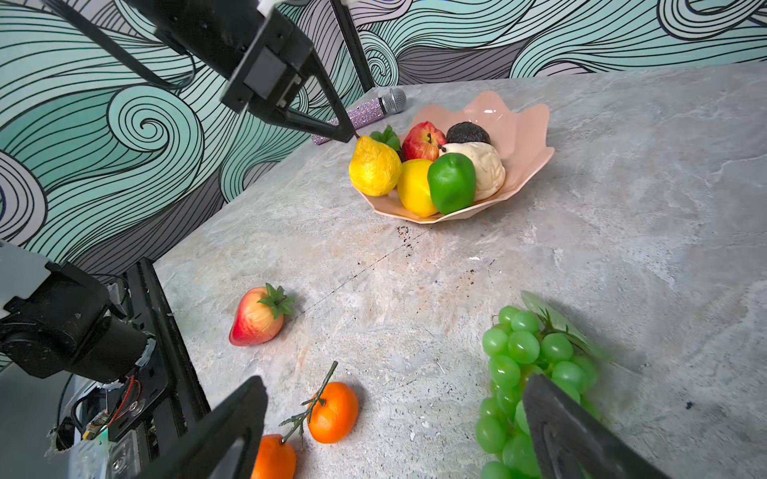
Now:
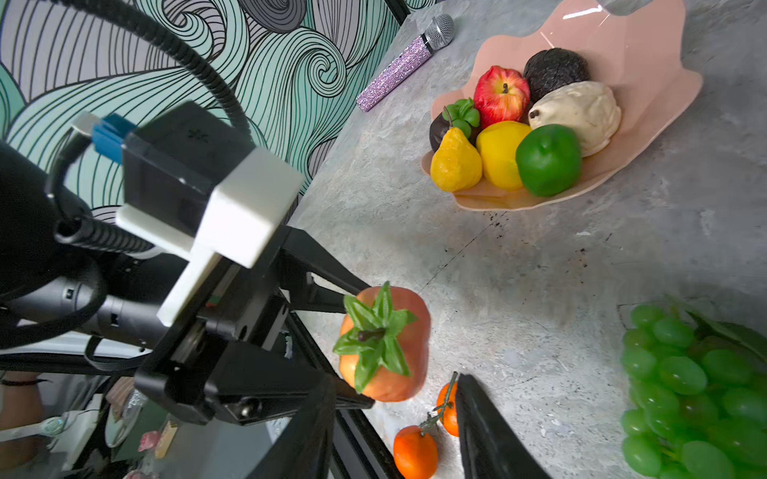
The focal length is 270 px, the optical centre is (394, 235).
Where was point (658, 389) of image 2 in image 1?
[506, 360]
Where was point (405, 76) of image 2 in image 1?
[359, 125]
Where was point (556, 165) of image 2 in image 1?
[458, 181]
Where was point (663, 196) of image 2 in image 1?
[532, 237]
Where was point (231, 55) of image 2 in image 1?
hidden
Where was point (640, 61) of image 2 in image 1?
[523, 143]
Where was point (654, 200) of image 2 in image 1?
[526, 238]
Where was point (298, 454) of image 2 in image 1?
on the gripper
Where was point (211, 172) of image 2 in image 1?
moved
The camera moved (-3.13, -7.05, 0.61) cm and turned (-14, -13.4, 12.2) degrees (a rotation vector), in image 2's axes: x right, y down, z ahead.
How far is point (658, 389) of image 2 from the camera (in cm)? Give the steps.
Same point in image 1: (506, 360)
Lens distortion: small, but non-square pixels can throw off triangulation
Depth ≈ 15.4 cm
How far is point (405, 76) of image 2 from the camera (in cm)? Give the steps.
Same point in image 1: (359, 125)
Lens distortion: small, but non-square pixels can throw off triangulation
Depth ≈ 57.2 cm
